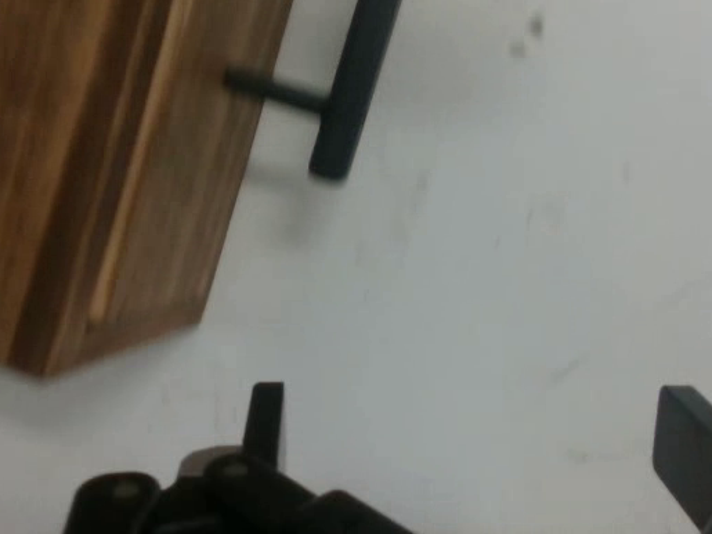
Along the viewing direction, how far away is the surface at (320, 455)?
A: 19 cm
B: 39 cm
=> B
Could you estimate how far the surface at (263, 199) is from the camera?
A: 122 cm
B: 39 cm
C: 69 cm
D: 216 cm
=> B
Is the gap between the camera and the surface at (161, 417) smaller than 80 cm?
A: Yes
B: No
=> A
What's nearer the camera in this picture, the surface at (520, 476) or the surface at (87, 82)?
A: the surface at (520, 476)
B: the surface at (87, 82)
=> B
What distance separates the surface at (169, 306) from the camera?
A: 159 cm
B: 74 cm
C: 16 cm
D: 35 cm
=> D
